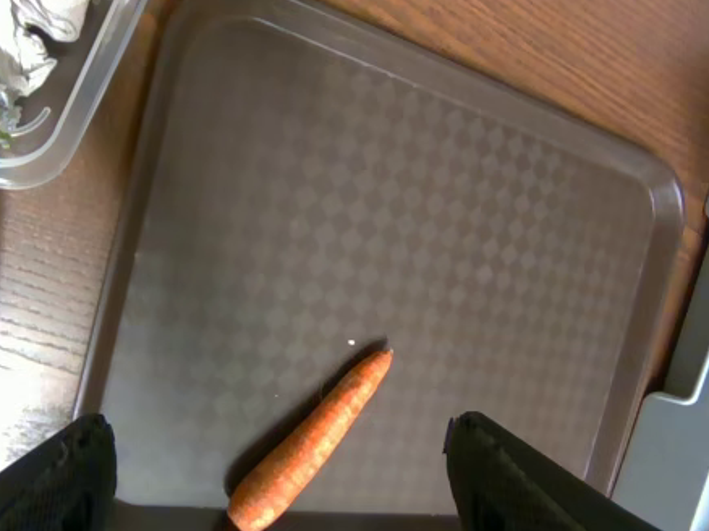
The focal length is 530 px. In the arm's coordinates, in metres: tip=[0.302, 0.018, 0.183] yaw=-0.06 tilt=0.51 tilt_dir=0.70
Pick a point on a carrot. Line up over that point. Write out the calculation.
Carrot: at (282, 475)
Going straight down, the gripper lands at: (135, 281)
Offset right in the image ≈ 0.074 m
Offset up in the image ≈ -0.108 m
Image right, in the arm's axes = (cos(yaw), sin(yaw)) = (cos(-0.06), sin(-0.06)) = (0.998, -0.060)
Image up, in the arm's axes = (-sin(yaw), cos(yaw)) = (0.060, 0.998)
Move = offset right × image right + offset up × image up = 0.074 × (0.998, -0.060) + (-0.108) × (0.060, 0.998) = (0.067, -0.112) m
Target = tip + move = (0.302, 0.018) + (0.067, -0.112) = (0.369, -0.094) m
Distance to move = √(0.067² + (-0.112)²) = 0.131 m
Lined up before moving (within 0.02 m)? 0.131 ≥ 0.02, so no
